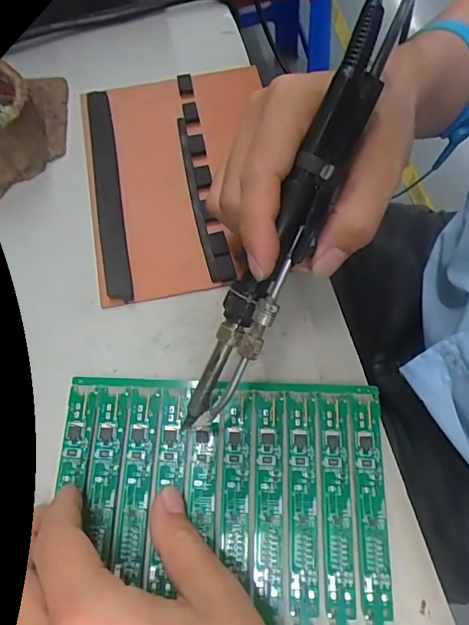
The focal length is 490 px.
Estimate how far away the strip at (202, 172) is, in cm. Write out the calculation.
Edge pixels: (177, 78), (224, 283)
Physical span ≈ 13.9 cm
Apparent span = sqrt((224 - 177)^2 + (283 - 78)^2) = 210 px
Distance = focal length * physical span / apparent span = 490 * 13.9 / 210 = 32.4 cm
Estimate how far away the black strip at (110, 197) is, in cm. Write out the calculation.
Edge pixels: (94, 91), (121, 300)
Physical span ≈ 13.7 cm
Apparent span = sqrt((121 - 94)^2 + (300 - 91)^2) = 211 px
Distance = focal length * physical span / apparent span = 490 * 13.7 / 211 = 31.8 cm
